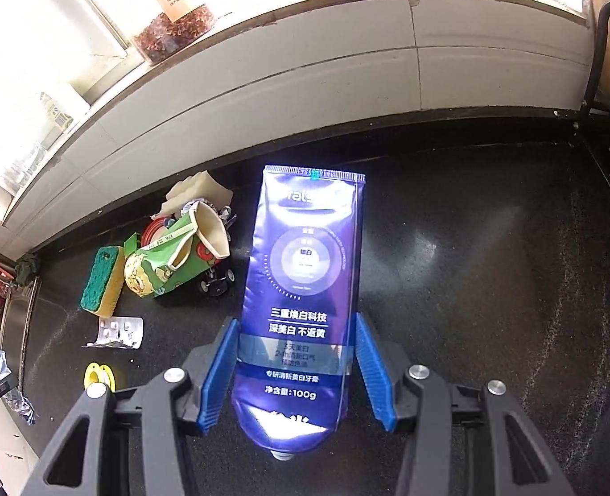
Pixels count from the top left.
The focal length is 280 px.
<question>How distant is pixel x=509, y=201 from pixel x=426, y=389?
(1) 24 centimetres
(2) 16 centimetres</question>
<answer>(1)</answer>
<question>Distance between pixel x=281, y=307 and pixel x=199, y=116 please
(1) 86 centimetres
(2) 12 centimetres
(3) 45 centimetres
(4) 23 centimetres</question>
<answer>(4)</answer>
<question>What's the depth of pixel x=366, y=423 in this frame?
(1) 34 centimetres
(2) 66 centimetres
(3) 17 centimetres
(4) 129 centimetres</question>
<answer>(3)</answer>
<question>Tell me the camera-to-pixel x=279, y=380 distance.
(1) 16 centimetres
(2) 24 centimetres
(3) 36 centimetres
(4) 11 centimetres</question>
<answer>(4)</answer>
